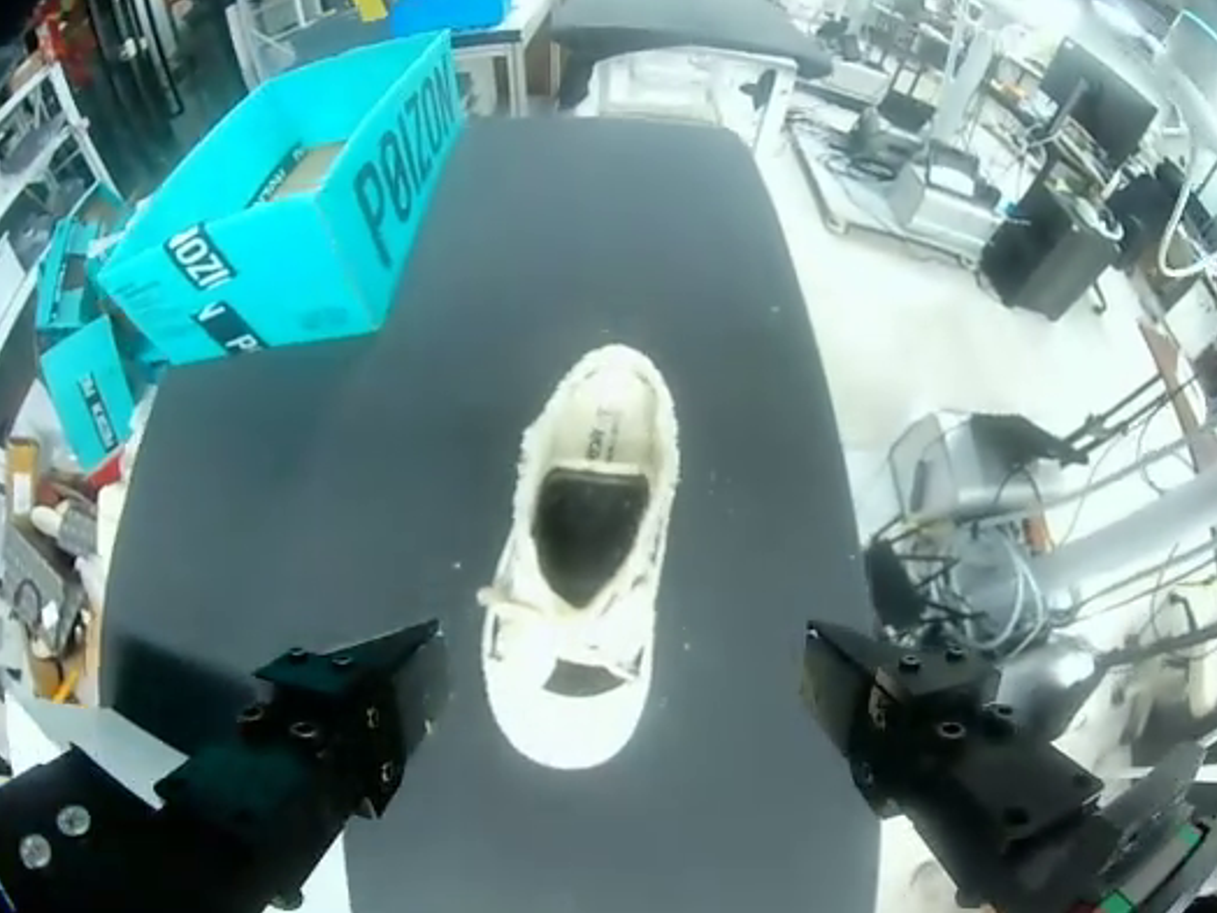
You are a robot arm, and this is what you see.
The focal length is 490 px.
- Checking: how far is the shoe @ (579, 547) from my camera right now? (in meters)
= 0.243
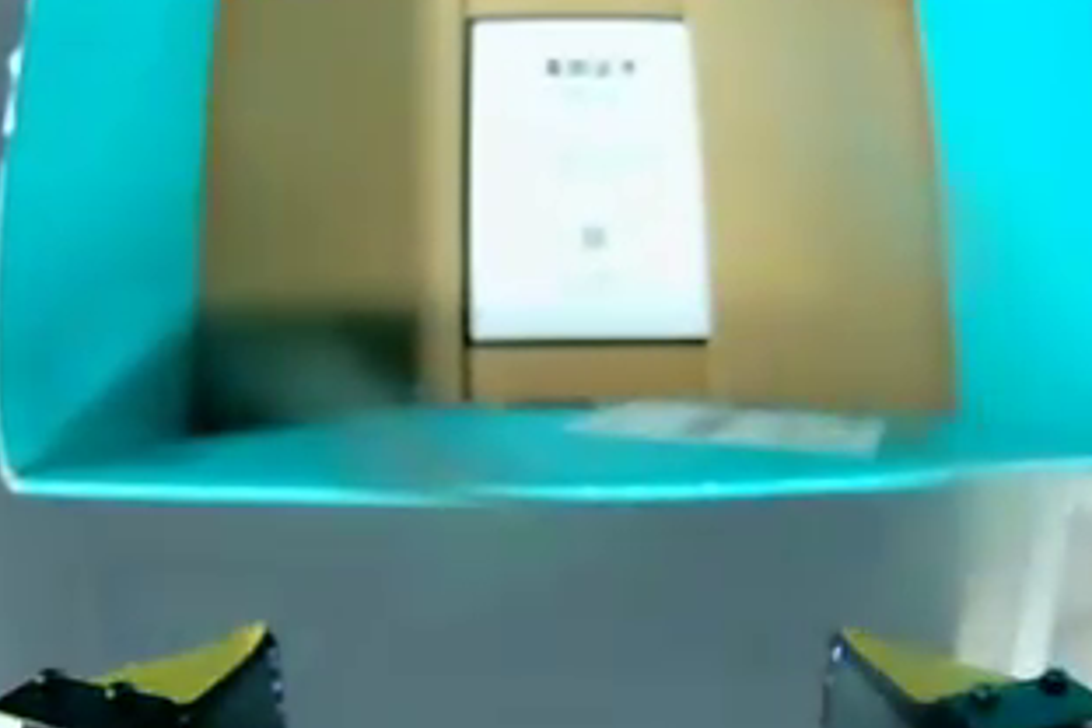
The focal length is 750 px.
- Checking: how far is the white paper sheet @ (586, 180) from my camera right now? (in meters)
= 0.346
